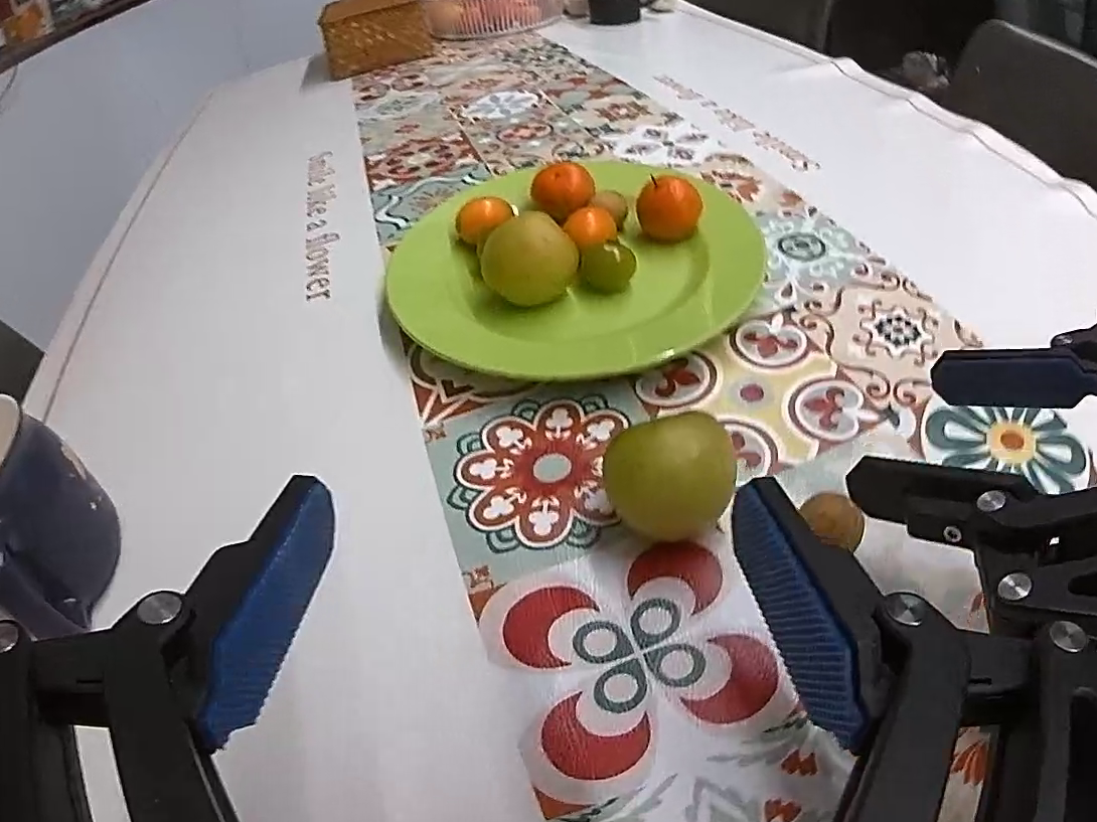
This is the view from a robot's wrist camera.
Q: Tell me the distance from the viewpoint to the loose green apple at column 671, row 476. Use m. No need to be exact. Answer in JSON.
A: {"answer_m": 0.20}
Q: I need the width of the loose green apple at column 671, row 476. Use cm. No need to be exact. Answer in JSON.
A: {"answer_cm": 5}
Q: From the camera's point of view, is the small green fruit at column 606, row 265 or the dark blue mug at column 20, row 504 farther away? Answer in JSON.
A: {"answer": "small green fruit"}
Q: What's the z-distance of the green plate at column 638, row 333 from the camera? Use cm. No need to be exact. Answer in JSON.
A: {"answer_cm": 30}
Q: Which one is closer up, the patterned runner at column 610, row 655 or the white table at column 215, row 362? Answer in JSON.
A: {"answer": "patterned runner"}
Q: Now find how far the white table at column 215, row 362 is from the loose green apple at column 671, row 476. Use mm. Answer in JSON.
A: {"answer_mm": 281}
